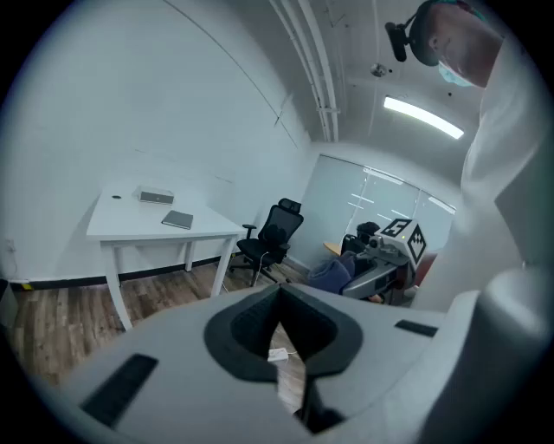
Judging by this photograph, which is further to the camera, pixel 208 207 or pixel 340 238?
pixel 340 238

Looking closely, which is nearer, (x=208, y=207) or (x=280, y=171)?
(x=208, y=207)

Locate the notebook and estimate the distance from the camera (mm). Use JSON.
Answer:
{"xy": [177, 218], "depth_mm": 646}

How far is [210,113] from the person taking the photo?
0.861m

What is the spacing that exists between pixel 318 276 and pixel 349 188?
266.0 cm

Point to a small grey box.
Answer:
(156, 197)

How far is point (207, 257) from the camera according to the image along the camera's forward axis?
1.494m

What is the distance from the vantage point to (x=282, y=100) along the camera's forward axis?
4.668 ft

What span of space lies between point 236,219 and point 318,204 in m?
1.691

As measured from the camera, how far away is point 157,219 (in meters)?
0.542

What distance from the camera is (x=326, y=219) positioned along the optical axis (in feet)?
8.300

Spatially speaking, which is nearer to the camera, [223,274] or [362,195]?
[223,274]

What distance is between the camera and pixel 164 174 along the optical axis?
2.591 ft

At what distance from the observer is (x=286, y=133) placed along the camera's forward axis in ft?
5.990

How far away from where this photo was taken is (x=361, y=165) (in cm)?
221.9

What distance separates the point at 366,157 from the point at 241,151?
2379 millimetres

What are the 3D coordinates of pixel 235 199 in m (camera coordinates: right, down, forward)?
(-0.536, -0.260, 1.561)

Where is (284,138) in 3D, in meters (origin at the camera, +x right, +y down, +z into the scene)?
(0.095, -1.295, 1.847)

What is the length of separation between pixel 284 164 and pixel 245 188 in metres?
0.932
